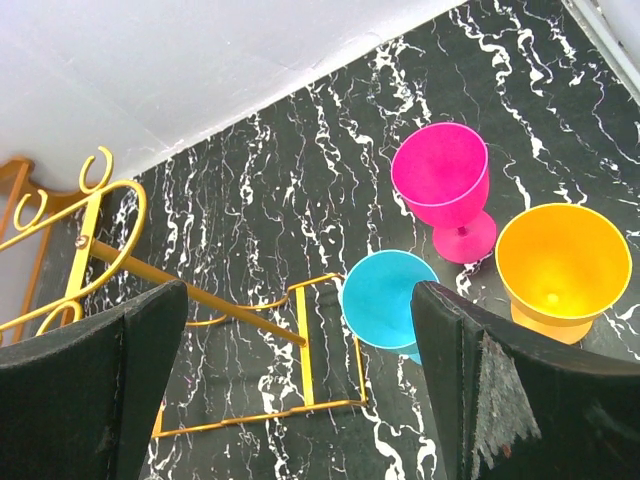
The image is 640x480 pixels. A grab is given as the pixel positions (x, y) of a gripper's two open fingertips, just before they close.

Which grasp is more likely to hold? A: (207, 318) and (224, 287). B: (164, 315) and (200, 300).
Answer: A

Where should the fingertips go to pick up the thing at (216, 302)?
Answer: [[197, 319], [236, 299]]

